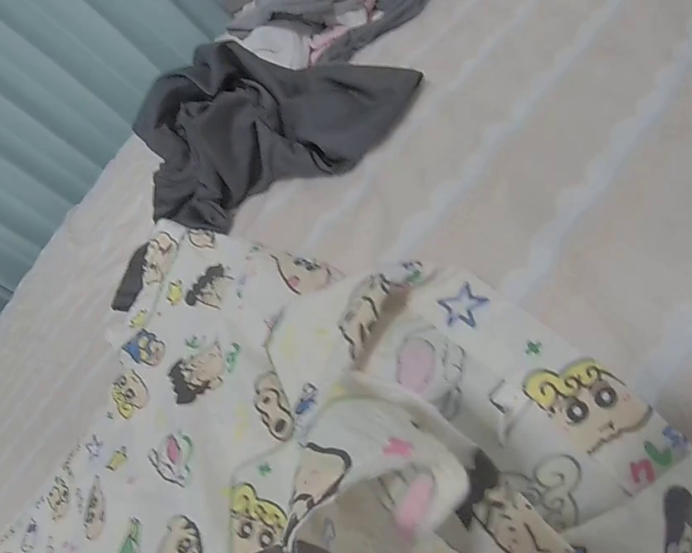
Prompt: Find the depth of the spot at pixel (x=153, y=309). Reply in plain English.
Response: The distance from the camera to the spot at pixel (x=153, y=309) is 36.1 cm.

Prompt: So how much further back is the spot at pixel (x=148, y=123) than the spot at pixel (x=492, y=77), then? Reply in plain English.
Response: The depth offset of the spot at pixel (x=148, y=123) relative to the spot at pixel (x=492, y=77) is 8.0 cm.

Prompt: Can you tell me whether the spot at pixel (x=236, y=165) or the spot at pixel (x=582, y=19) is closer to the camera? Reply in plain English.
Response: Between the spot at pixel (x=236, y=165) and the spot at pixel (x=582, y=19), the one more in the foreground is the spot at pixel (x=582, y=19).

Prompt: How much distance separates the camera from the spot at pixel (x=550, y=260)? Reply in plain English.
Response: In this image, the depth of the spot at pixel (x=550, y=260) is roughly 20.5 cm.

